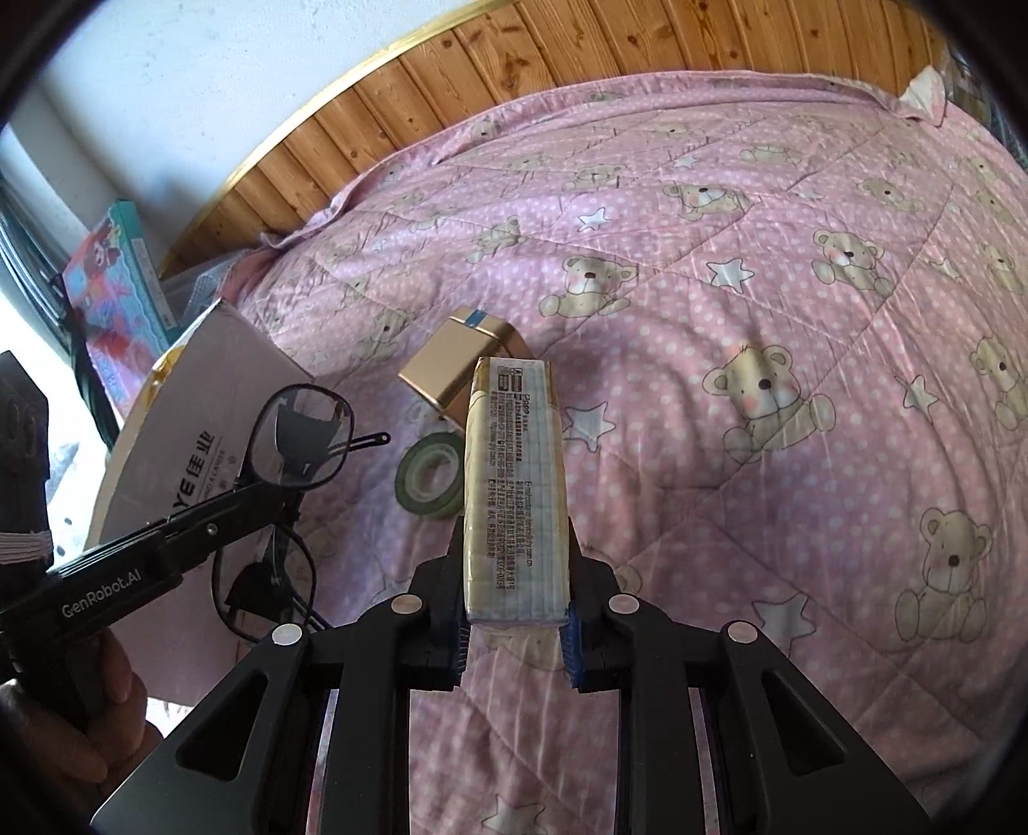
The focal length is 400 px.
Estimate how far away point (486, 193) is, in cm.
39.1
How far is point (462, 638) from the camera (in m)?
0.08
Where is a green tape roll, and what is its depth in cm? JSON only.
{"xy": [441, 450], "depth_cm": 21.2}
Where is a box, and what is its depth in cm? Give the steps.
Pixel: (441, 372)
Edges: (430, 403), (505, 321)
Span in the image = sqrt((505 - 430)^2 + (403 - 321)^2) = 111 px
Actual span: about 5.2 cm
Depth = focal length * actual span / span in the image = 400 * 5.2 / 111 = 18.7 cm
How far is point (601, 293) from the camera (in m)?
0.23
